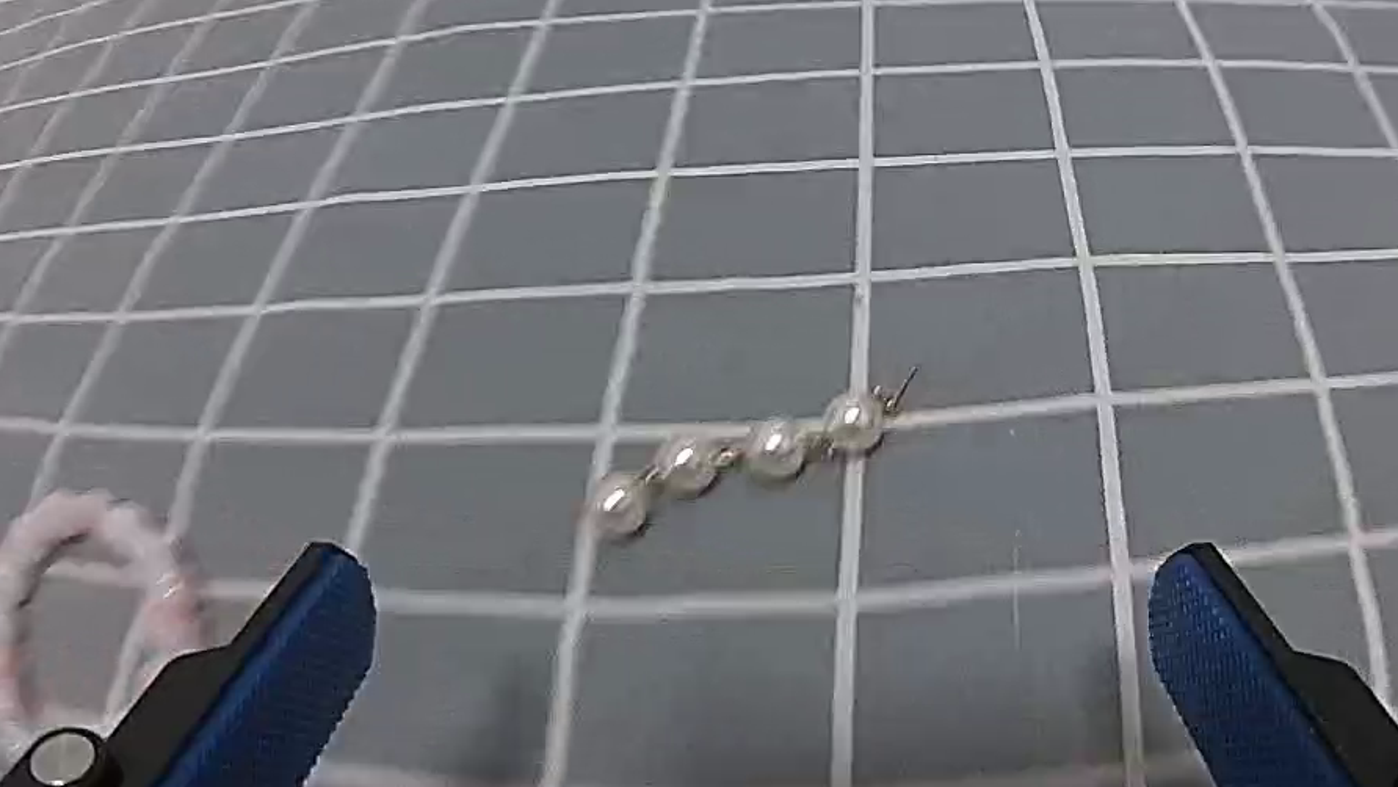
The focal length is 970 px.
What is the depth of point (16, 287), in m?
0.237
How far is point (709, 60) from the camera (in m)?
0.270
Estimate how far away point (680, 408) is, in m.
0.194
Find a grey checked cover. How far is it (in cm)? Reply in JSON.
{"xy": [489, 16], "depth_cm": 29.5}
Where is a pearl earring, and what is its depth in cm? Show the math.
Pixel: (854, 419)
Endpoints: (586, 509), (903, 399)
Span in pixels = sqrt((903 - 586)**2 + (509 - 399)**2) = 336 px
Real span ~ 6.6 cm
Distance = focal length * real span / span in pixels = 970 * 6.6 / 336 = 19.1 cm
